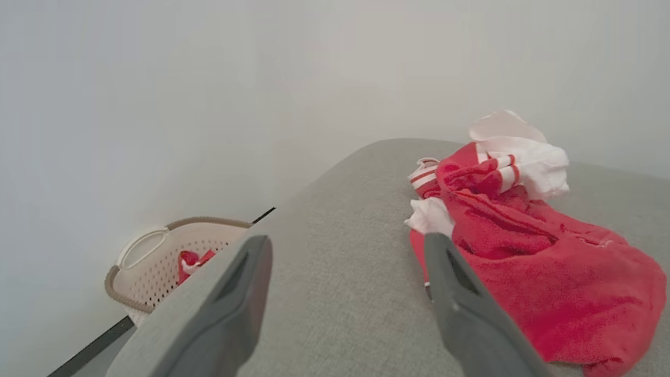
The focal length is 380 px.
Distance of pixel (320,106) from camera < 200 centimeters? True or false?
True.
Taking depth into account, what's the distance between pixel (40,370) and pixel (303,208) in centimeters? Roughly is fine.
Close to 66 centimeters.
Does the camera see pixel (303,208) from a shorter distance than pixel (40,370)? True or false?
True.
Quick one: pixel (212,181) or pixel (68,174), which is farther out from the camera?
Pixel (212,181) is further.
